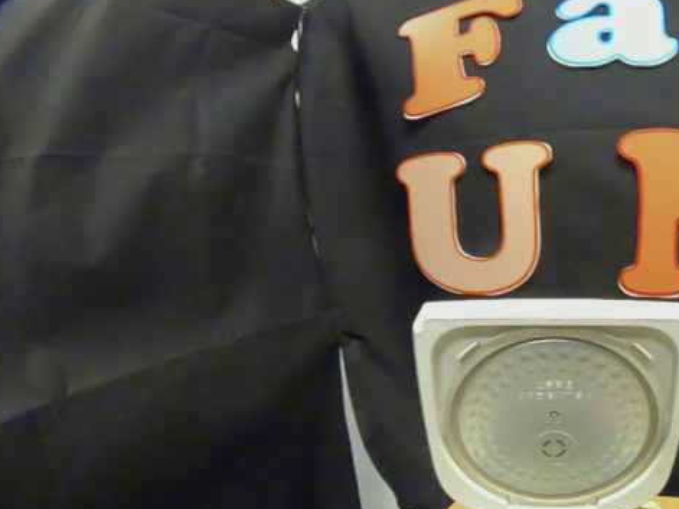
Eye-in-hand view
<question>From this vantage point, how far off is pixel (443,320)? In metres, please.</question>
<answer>0.373 metres or so.</answer>
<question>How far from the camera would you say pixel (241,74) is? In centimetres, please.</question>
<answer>Looks like 102.6 centimetres.</answer>
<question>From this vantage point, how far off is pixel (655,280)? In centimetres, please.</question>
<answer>59.5 centimetres or so.</answer>
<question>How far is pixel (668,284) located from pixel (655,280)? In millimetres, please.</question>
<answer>Somewhere around 23 millimetres.</answer>
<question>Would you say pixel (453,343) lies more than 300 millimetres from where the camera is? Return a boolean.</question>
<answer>true</answer>
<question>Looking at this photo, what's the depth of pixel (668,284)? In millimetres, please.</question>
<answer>579 millimetres from the camera.</answer>
